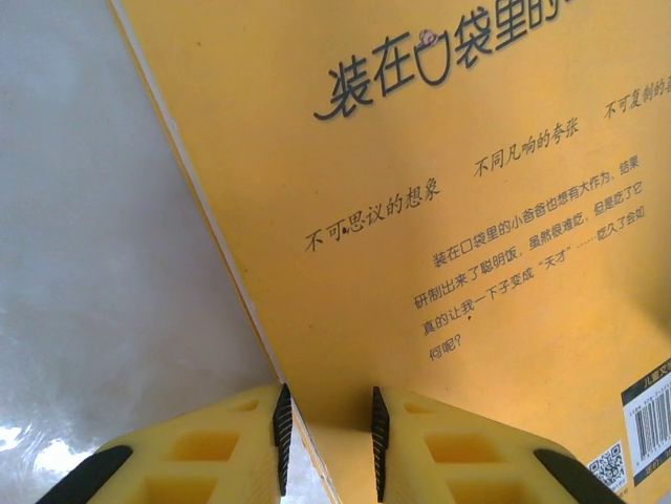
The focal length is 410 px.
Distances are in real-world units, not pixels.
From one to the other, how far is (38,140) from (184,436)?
0.059 m

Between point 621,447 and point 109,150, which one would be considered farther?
point 621,447

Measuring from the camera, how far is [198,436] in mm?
71

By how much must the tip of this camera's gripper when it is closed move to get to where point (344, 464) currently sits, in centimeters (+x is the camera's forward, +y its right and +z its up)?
(0.1, 0.3, -1.4)

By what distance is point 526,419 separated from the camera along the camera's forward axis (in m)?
0.111

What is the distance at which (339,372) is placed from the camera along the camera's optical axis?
8.8cm

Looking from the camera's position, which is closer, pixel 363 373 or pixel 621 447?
pixel 363 373

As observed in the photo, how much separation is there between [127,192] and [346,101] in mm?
46

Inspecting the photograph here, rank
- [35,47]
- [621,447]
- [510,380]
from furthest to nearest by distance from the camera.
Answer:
1. [621,447]
2. [510,380]
3. [35,47]

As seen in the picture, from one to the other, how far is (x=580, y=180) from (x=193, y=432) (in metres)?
0.102

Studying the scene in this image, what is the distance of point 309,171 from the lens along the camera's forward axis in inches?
3.04

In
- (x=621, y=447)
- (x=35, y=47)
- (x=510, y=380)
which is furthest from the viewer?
(x=621, y=447)

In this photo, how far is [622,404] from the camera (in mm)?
124

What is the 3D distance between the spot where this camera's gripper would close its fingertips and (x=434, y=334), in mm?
28

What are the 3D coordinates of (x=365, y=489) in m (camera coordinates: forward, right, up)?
(0.099, 0.009, -0.057)

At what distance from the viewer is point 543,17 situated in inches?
3.44

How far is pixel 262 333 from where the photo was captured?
8.3 centimetres

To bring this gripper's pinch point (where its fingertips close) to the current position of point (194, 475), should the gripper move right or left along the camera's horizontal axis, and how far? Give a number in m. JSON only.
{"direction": "left", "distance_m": 0.020}

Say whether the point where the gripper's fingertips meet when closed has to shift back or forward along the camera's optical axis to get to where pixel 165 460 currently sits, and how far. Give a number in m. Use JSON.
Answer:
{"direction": "back", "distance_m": 0.033}

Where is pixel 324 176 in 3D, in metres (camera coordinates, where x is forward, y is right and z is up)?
(0.078, -0.001, 0.015)

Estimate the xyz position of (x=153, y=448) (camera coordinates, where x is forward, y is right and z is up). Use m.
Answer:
(0.063, -0.027, -0.030)

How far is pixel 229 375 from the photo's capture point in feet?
0.312

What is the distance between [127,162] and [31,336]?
3.9cm

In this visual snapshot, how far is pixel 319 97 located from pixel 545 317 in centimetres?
7.9

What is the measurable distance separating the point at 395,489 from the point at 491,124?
0.074 m

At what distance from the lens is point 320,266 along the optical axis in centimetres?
8.2

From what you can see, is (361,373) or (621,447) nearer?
(361,373)
